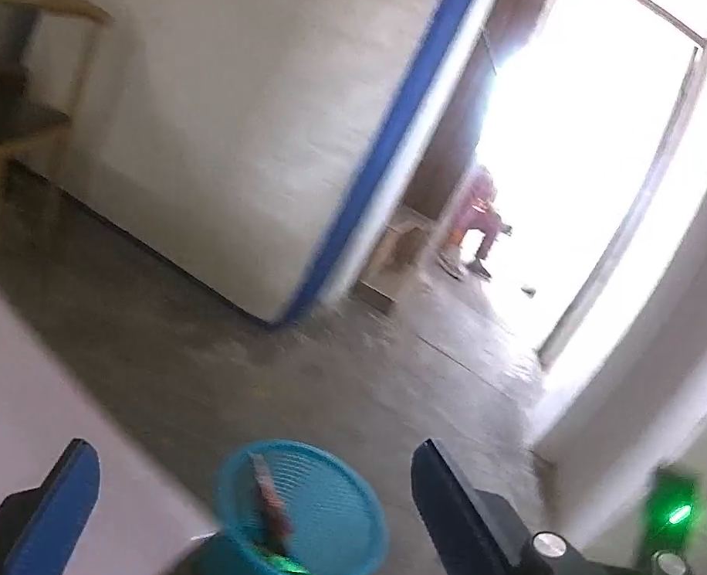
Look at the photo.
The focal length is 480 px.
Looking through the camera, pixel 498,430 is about 152.2cm away.
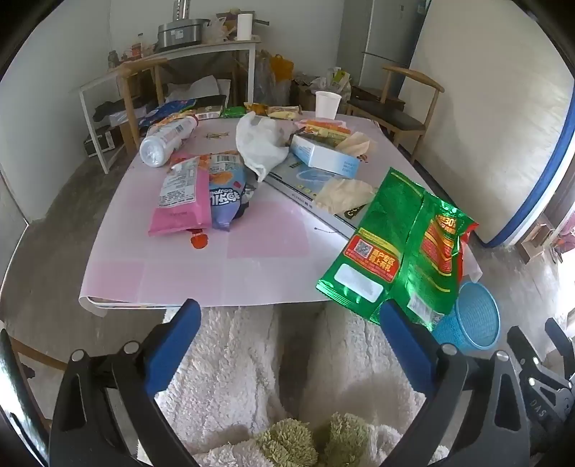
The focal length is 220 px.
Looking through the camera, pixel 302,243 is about 25.3cm away.
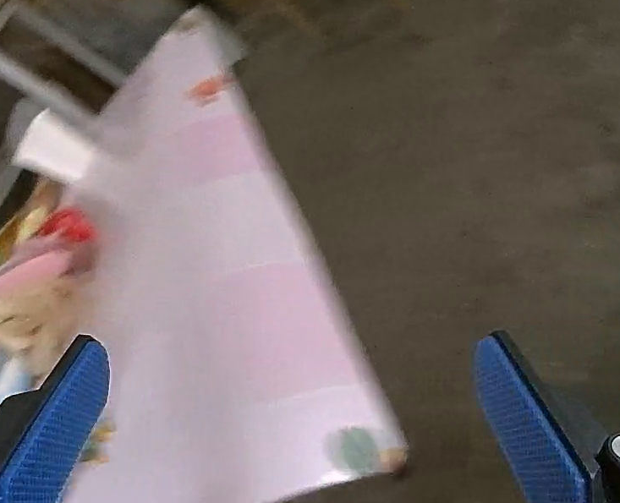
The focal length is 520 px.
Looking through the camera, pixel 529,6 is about 78.1cm away.
